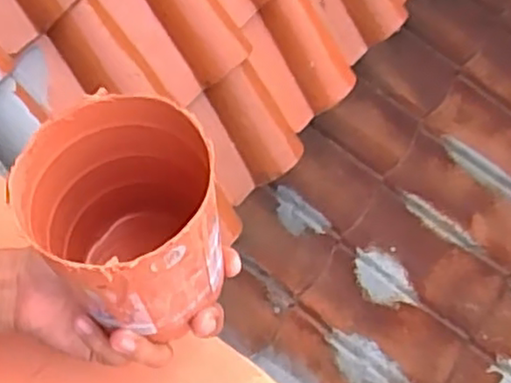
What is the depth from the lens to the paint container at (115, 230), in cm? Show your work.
Edge pixels: (115, 94), (115, 328)
Physical size across the line of sight ~ 11.4 cm
Size in the image = 328 - 94 = 234 px
Focal length ~ 670 px
Depth = focal length * physical size / size in the image = 670 * 11.4 / 234 = 32.6 cm
